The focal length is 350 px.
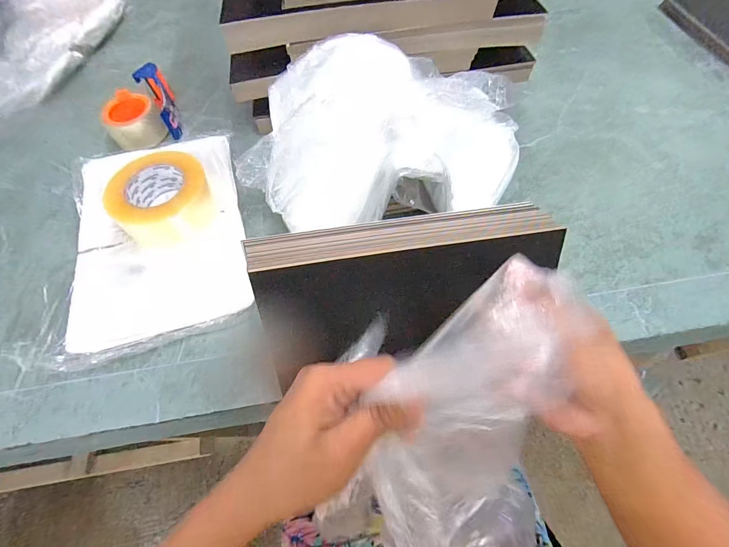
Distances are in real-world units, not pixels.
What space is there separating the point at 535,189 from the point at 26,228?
78.5cm

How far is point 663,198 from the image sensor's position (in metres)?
0.52

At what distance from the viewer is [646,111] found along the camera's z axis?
602mm

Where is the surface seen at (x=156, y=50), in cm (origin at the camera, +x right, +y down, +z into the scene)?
(-46.8, -50.2, 78.9)

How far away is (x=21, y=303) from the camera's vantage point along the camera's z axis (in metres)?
0.47

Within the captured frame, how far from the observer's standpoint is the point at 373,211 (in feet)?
1.30

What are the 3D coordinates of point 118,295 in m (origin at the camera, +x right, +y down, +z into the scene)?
(-0.313, 0.028, 0.445)

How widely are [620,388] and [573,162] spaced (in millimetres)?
472

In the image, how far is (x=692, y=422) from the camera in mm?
1206

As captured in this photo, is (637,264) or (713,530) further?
(637,264)

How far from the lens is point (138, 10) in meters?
0.87

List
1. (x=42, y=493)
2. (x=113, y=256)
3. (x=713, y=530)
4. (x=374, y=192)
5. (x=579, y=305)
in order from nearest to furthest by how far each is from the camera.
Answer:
(x=579, y=305) → (x=713, y=530) → (x=374, y=192) → (x=113, y=256) → (x=42, y=493)

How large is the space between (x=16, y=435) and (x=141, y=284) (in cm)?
20.7

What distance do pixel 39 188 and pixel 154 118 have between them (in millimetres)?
222

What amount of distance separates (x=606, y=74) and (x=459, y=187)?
500mm

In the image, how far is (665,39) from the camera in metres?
0.71

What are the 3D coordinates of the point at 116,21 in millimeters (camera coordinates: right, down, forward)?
(-573, -582, 809)

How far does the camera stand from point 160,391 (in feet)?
1.34

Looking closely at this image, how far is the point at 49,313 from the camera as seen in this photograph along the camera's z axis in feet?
1.50

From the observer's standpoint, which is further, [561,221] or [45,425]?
[561,221]

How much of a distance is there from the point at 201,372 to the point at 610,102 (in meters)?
0.78

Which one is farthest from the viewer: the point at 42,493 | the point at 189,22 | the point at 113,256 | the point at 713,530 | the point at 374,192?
the point at 42,493

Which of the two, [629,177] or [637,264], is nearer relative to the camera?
[637,264]
